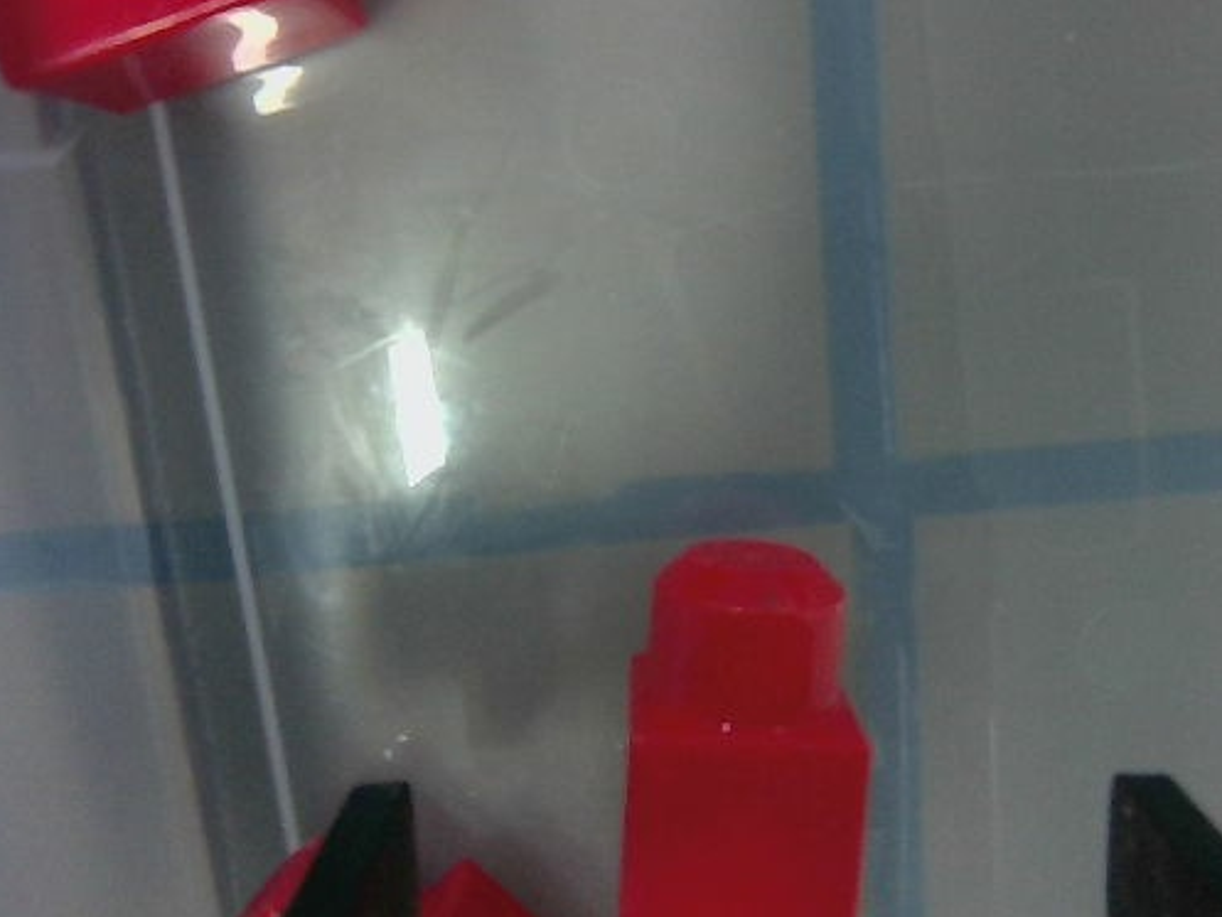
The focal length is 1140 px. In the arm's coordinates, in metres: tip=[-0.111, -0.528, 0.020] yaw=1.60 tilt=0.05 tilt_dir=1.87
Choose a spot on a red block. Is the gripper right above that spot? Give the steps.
Red block: at (748, 760)
Spot straight below the gripper: (754, 804)
Gap right in the picture ≈ -0.003 m
Gap up in the picture ≈ 0.012 m
Picture right, in the arm's axes = (cos(yaw), sin(yaw)) = (cos(1.60), sin(1.60)) = (-0.029, 1.000)
Picture up, in the arm's axes = (-sin(yaw), cos(yaw)) = (-1.000, -0.029)
Move = gap right × picture right + gap up × picture up = -0.003 × (-0.029, 1.000) + 0.012 × (-1.000, -0.029) = (-0.012, -0.003) m
Goal = tip + move = (-0.111, -0.528) + (-0.012, -0.003) = (-0.123, -0.531) m
Length of the move = √((-0.012)² + (-0.003)²) = 0.012 m
Lined up (within 0.02 m)? 0.012 < 0.02, so yes
